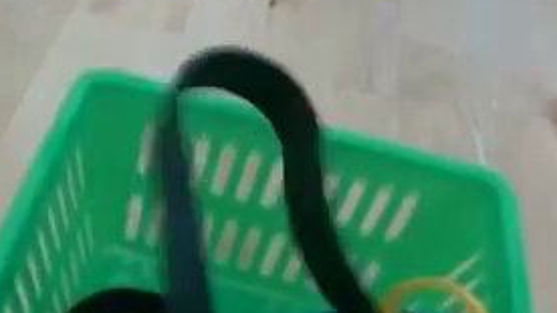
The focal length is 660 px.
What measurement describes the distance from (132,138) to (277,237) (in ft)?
0.164

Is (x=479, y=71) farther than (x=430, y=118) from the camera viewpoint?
Yes

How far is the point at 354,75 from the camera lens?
29.0cm

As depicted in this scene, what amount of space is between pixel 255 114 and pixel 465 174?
0.176ft

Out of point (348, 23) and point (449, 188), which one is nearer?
point (449, 188)

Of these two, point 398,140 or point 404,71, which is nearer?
point 398,140

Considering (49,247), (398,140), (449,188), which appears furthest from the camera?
(398,140)

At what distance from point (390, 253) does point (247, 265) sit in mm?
40

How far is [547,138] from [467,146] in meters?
0.039

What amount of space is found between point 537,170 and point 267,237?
135 millimetres

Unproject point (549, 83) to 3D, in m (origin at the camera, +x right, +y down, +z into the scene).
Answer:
(0.116, -0.030, 0.321)

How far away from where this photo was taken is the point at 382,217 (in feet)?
0.600

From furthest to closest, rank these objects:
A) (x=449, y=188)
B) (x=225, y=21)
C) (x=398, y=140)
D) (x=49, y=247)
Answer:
1. (x=225, y=21)
2. (x=398, y=140)
3. (x=449, y=188)
4. (x=49, y=247)

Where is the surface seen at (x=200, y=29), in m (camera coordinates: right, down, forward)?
(-0.034, -0.054, 0.287)

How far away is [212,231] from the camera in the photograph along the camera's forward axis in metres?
0.188

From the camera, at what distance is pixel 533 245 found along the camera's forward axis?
246 millimetres

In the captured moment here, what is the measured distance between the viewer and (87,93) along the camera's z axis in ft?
0.526

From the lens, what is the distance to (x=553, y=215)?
0.855ft

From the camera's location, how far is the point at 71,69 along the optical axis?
249 millimetres

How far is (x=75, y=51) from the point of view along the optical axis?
0.840 feet

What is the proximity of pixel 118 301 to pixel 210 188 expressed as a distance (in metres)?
0.040

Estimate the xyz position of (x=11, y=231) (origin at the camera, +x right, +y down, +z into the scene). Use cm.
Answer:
(-5.4, 1.5, 12.4)

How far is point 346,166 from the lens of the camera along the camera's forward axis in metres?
0.175
